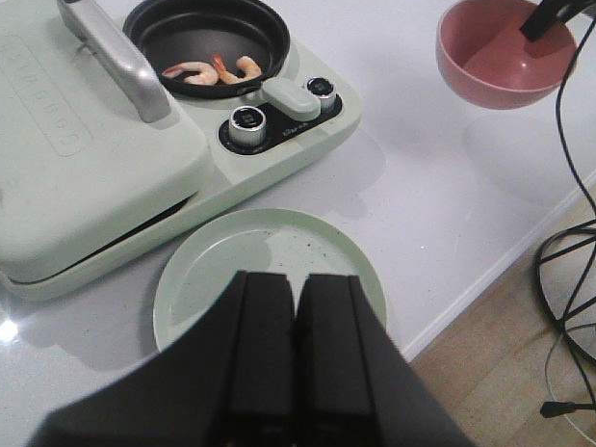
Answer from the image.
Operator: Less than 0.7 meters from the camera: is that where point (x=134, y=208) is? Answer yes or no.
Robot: Yes.
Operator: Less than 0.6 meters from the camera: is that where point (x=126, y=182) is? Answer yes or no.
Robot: Yes.
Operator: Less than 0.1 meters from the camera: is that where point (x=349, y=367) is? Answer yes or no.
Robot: Yes.
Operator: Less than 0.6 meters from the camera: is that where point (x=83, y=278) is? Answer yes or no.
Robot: Yes.
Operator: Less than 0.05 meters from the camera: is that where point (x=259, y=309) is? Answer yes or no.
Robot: No.
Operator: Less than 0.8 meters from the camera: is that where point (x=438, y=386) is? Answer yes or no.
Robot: No.
